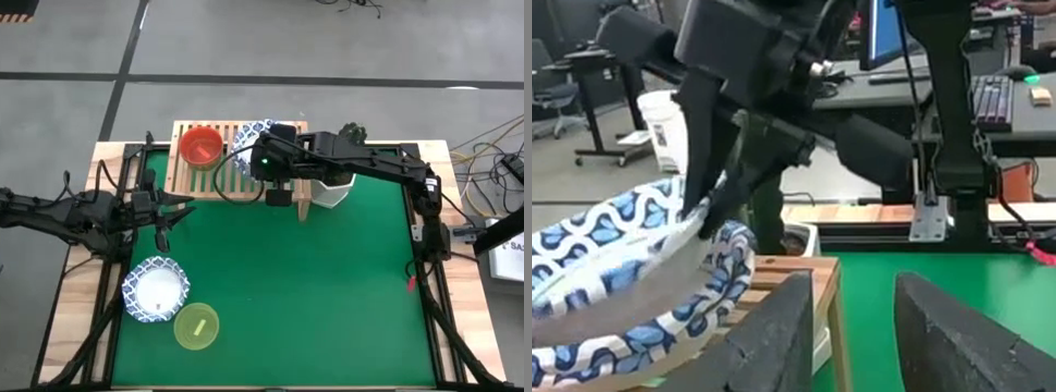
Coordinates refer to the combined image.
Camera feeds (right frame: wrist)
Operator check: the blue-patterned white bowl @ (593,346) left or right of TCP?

left

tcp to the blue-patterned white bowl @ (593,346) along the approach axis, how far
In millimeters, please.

around 119 millimeters

